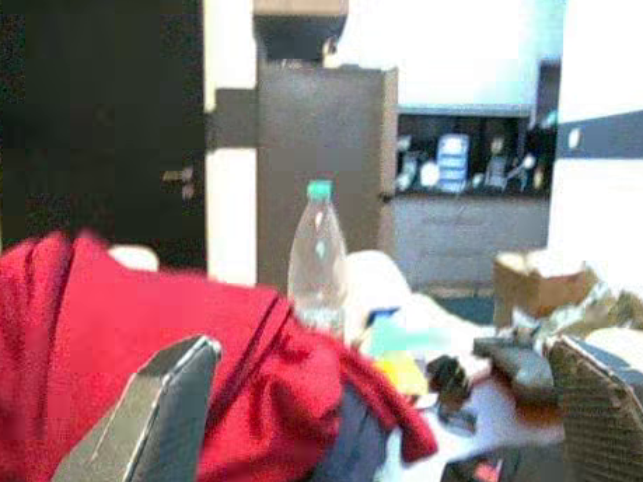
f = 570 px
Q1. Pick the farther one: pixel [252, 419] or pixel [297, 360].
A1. Of pixel [252, 419] and pixel [297, 360], the camera is farther from pixel [297, 360].

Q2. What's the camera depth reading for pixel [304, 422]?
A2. Pixel [304, 422] sits 24.6 centimetres from the camera.

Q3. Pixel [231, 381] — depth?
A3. The distance from the camera to pixel [231, 381] is 25.9 centimetres.

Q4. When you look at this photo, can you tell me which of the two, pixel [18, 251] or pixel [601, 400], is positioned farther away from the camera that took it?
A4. Between pixel [18, 251] and pixel [601, 400], the more distant from the lens is pixel [18, 251].

